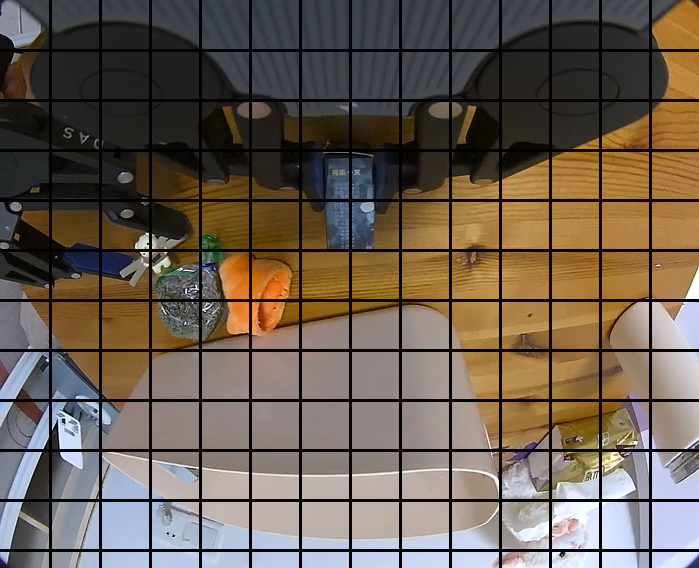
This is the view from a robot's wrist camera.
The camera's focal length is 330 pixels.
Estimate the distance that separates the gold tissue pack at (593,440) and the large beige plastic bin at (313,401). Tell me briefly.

About 37.3 cm.

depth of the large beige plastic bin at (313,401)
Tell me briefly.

Close to 15.5 cm.

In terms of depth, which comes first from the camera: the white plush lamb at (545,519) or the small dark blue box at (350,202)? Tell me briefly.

It's the small dark blue box.

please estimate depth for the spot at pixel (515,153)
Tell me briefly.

The depth is 8.2 cm.

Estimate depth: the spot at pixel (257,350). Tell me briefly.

20.7 cm from the camera.

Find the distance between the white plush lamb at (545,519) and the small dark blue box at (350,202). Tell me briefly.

It's about 46.6 cm.

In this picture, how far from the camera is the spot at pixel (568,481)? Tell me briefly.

It's about 28.5 cm away.

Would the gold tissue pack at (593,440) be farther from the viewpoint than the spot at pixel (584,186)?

Yes.

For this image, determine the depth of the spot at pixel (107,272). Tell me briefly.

The depth is 17.3 cm.

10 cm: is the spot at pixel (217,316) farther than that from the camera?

Yes.

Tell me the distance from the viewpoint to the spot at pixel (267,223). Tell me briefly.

That's 18.6 cm.

